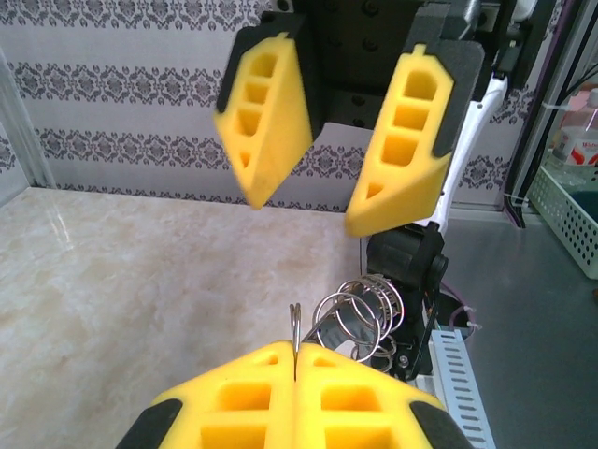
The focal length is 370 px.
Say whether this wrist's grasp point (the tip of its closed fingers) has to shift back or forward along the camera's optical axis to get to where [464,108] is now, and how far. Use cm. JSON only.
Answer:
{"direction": "forward", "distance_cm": 2.0}

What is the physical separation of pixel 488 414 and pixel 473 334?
11.0cm

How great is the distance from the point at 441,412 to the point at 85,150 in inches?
35.73

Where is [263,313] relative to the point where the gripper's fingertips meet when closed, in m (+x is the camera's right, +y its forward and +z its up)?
(-0.042, 0.411, -0.084)

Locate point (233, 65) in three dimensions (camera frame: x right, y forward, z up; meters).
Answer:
(-0.023, 0.143, 0.063)

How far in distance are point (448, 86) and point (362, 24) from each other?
49 millimetres

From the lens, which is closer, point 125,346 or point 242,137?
point 242,137

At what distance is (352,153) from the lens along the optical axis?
723 mm

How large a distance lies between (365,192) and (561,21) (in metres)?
0.65

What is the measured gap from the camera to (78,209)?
71.8 centimetres

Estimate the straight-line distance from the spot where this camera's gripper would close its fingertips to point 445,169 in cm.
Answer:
7.4

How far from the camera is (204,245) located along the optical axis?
0.63m

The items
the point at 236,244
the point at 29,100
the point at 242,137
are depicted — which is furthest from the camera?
the point at 29,100

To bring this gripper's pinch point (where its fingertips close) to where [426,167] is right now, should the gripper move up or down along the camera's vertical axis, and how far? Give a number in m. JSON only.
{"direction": "up", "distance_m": 0.053}

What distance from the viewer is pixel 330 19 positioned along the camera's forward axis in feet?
0.48

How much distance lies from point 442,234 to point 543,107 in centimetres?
37.1

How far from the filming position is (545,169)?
0.68m

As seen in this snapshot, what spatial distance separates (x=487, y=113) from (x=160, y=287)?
0.49 meters

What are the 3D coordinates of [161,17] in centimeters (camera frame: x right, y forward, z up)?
(-22.8, 63.0, 36.4)

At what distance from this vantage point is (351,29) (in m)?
0.15

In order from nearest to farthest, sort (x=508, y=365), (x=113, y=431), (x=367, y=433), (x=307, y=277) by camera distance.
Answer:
1. (x=367, y=433)
2. (x=113, y=431)
3. (x=508, y=365)
4. (x=307, y=277)

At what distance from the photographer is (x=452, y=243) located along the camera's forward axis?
0.64m

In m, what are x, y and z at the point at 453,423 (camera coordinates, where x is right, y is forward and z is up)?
(0.026, 0.059, -0.032)

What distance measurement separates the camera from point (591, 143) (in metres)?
0.62

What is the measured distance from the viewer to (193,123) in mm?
732

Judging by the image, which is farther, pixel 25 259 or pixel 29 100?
pixel 29 100

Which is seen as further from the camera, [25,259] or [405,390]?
[25,259]
